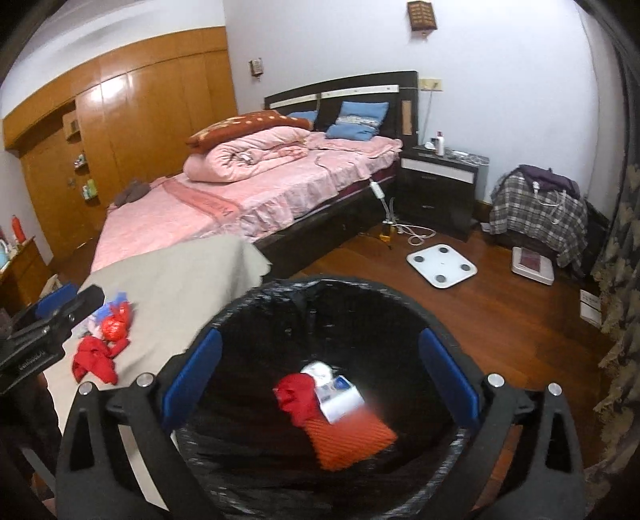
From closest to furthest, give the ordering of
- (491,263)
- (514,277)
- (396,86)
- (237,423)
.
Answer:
(237,423), (514,277), (491,263), (396,86)

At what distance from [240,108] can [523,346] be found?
3902 millimetres

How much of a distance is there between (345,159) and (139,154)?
2783 millimetres

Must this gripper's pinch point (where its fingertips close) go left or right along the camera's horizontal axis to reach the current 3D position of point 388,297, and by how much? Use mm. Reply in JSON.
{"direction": "right", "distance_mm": 90}

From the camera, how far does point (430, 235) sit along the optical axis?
1.365 meters

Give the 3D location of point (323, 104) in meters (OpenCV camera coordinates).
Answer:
(0.022, -1.413, 1.869)

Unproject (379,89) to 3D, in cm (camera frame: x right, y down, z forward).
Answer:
(43.0, -126.7, 144.2)

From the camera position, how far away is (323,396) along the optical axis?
0.327 metres

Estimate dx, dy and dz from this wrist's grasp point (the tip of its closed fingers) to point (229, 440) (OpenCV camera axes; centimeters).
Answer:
(-10.7, 17.1, 8.5)

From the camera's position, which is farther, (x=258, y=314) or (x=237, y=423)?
(x=258, y=314)

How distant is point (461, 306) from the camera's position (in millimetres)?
892

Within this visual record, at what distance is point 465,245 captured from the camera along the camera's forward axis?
4.073 ft

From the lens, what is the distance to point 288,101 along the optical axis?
84.50 inches

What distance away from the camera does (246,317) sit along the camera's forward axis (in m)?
0.323

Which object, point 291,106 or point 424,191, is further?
point 291,106

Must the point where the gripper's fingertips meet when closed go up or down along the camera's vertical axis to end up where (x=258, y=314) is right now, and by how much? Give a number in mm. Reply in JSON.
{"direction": "down", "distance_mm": 37}

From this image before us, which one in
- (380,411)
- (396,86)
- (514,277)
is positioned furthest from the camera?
(396,86)

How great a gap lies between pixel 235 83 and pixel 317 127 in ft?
6.323

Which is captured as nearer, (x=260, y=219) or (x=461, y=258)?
(x=260, y=219)

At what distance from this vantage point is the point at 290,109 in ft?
7.153

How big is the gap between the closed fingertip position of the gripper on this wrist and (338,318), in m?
0.246

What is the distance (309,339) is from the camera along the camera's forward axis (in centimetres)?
37.8

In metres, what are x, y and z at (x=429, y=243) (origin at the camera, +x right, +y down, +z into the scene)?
(0.617, -0.109, 1.303)

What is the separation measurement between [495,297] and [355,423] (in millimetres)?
956

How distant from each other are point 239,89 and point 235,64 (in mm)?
427

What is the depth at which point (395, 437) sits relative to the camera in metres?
0.252

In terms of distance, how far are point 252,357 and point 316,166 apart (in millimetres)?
1121
